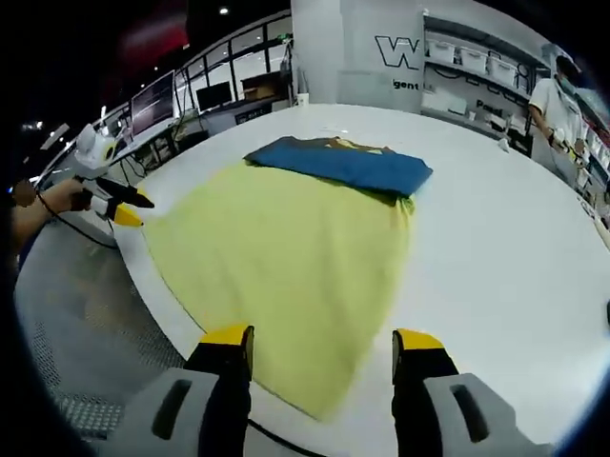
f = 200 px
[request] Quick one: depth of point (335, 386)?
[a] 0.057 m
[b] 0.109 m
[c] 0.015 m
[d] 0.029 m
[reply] b
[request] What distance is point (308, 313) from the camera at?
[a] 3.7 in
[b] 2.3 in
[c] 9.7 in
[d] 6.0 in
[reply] d
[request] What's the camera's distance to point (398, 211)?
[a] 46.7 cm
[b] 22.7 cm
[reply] b
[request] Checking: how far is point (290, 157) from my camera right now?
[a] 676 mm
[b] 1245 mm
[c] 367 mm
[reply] c
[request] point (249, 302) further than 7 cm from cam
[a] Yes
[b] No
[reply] a
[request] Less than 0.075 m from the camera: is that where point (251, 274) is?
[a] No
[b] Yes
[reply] a
